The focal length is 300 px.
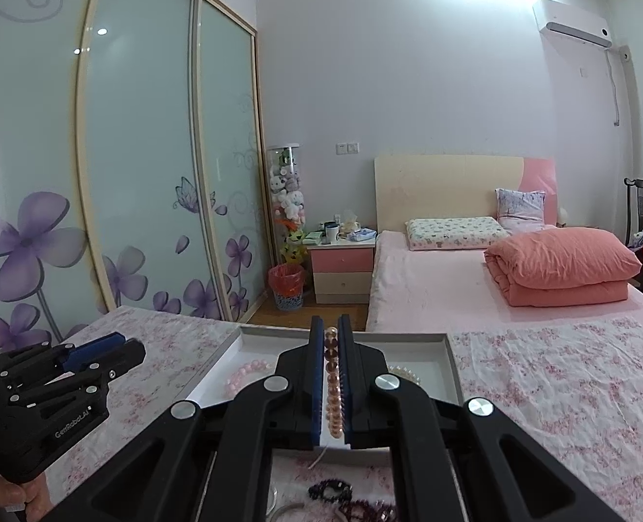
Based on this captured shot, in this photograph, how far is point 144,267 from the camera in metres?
1.184

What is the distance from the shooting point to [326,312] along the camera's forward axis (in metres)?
2.090

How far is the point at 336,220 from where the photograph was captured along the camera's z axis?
232.3 cm

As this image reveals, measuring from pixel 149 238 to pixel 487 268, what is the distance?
1.684 m

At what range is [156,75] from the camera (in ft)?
3.635

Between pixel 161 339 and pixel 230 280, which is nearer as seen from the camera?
pixel 161 339

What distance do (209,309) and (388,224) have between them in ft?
4.573

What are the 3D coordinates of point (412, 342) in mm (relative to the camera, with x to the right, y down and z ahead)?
(132, 120, 414)

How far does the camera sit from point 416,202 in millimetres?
2110

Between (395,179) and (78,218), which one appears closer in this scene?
(78,218)

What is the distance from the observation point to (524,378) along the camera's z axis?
0.315 m

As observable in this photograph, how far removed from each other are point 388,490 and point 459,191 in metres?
2.160

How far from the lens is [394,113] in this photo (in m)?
2.018

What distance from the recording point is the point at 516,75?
166.5 centimetres

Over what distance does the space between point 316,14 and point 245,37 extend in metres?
0.623

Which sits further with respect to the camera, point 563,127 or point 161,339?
point 563,127

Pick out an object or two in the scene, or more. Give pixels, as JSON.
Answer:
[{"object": "pink pearl necklace", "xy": [331, 388]}]

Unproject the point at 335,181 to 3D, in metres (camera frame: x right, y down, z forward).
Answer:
(0.107, -0.615, 2.285)
